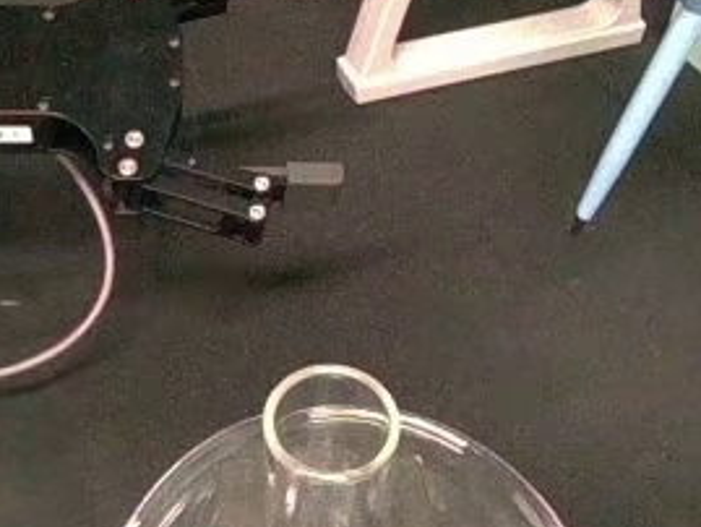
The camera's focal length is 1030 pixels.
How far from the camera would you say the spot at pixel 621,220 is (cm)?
45.6 cm
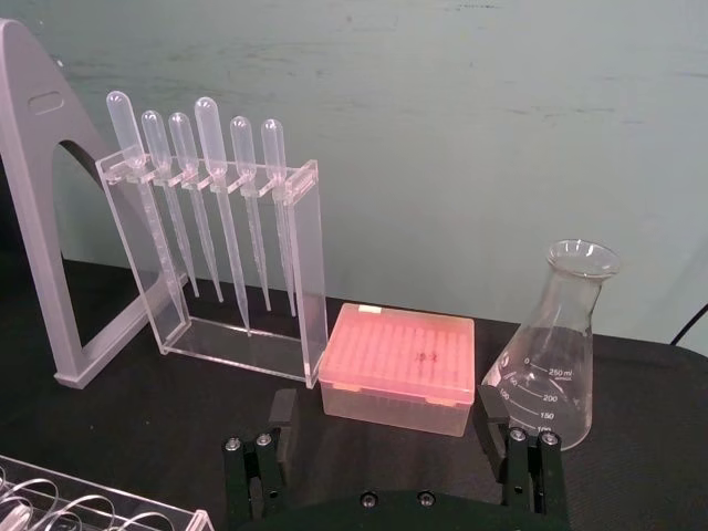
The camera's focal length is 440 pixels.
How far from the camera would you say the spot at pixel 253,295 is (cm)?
48.6 cm
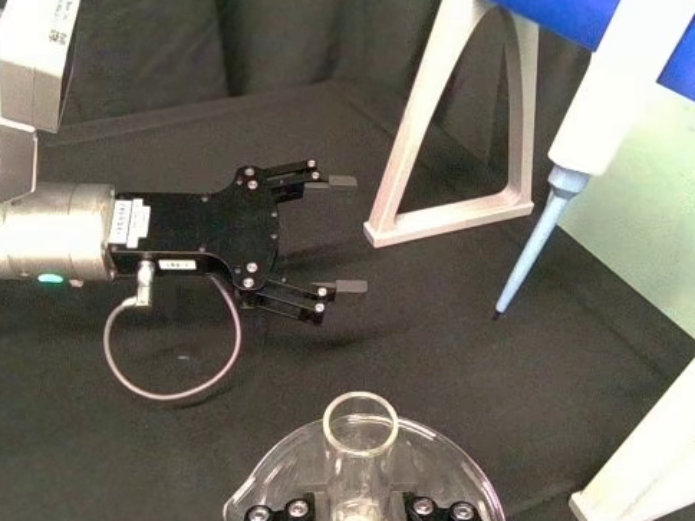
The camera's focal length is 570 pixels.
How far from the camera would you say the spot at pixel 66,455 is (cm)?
33.3 cm
